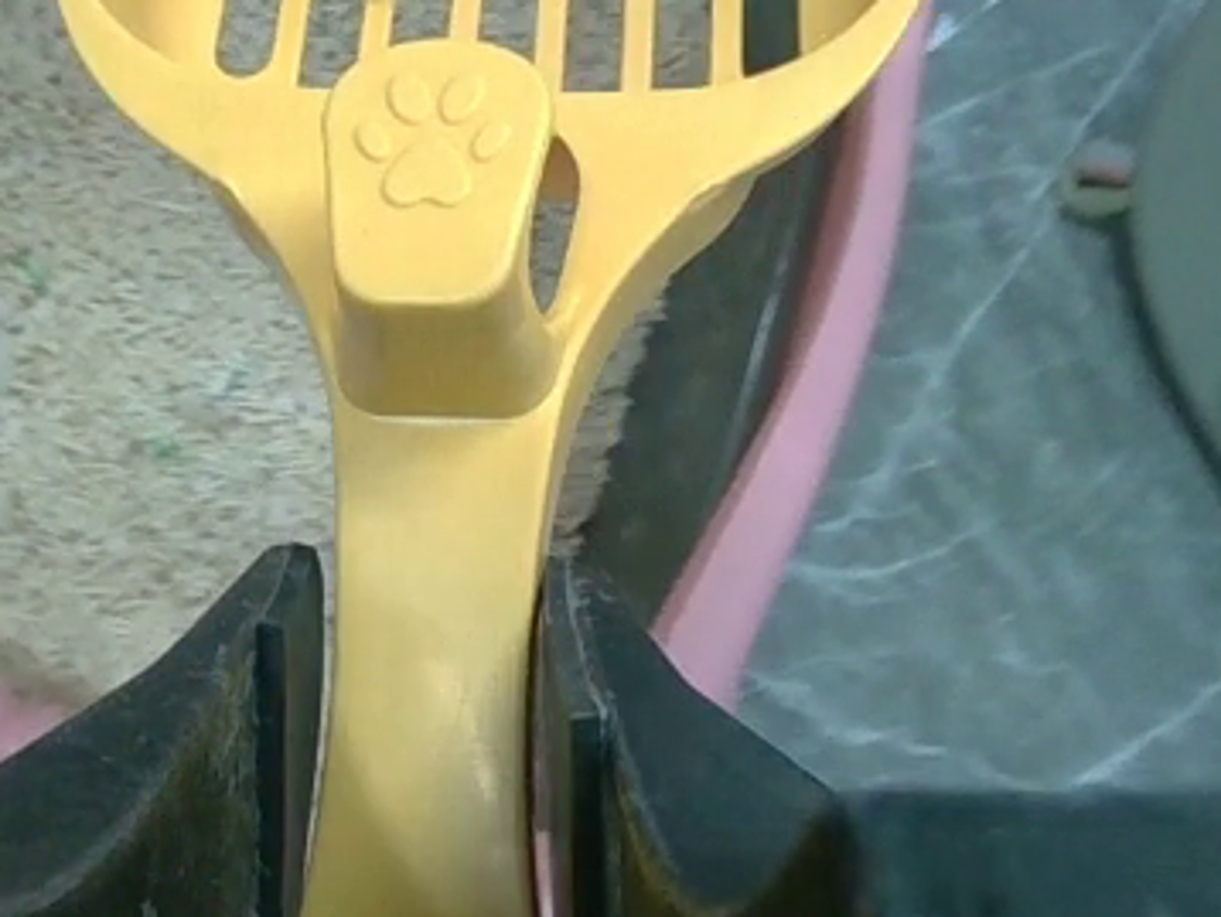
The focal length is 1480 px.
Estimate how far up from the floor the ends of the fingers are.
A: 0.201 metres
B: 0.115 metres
A

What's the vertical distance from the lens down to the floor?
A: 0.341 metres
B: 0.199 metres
A

